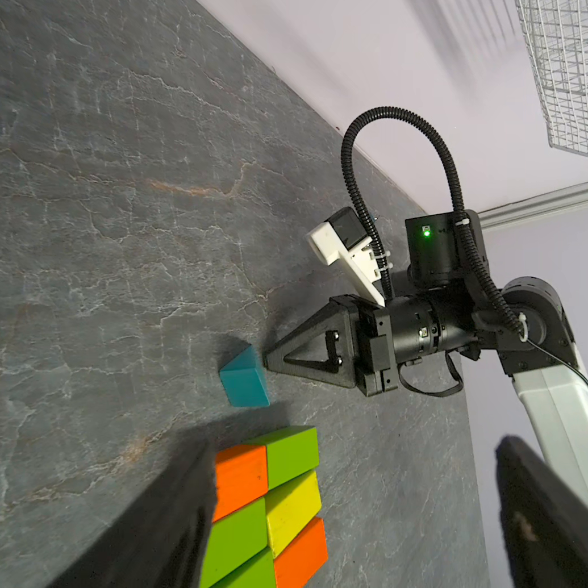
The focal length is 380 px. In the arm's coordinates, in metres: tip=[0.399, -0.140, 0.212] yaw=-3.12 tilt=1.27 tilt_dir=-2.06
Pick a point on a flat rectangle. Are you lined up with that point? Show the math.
Flat rectangle: pixel (269, 502)
Where the gripper would land if it went straight down: (12, 467)
Error right in the picture: about 0.152 m
Error up in the picture: about -0.019 m
Picture right, in the arm's axes = (cos(yaw), sin(yaw)) = (cos(-3.12), sin(-3.12)) = (-1.000, -0.022)
Picture up, in the arm's axes = (-sin(yaw), cos(yaw)) = (0.022, -1.000)
Move = error right * picture right + error up * picture up = 0.152 * (-1.000, -0.022) + (-0.019) * (0.022, -1.000) = (-0.152, 0.016) m
Target = tip + move = (0.399, -0.140) + (-0.152, 0.016) = (0.247, -0.124) m
Distance to move = sqrt((-0.152)^2 + 0.016^2) = 0.153 m
Lined up (within 0.02 m)? 0.153 >= 0.02, so no
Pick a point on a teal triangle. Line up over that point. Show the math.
Teal triangle: pixel (245, 378)
Where the gripper would land if it went straight down: (12, 467)
Error right in the picture: about 0.121 m
Error up in the picture: about 0.057 m
Picture right, in the arm's axes = (cos(yaw), sin(yaw)) = (cos(-3.12), sin(-3.12)) = (-1.000, -0.022)
Picture up, in the arm's axes = (-sin(yaw), cos(yaw)) = (0.022, -1.000)
Move = error right * picture right + error up * picture up = 0.121 * (-1.000, -0.022) + 0.057 * (0.022, -1.000) = (-0.120, -0.060) m
Target = tip + move = (0.399, -0.140) + (-0.120, -0.060) = (0.279, -0.200) m
Distance to move = sqrt((-0.120)^2 + (-0.060)^2) = 0.134 m
Lined up to begin with (within 0.02 m)? 0.134 >= 0.02, so no
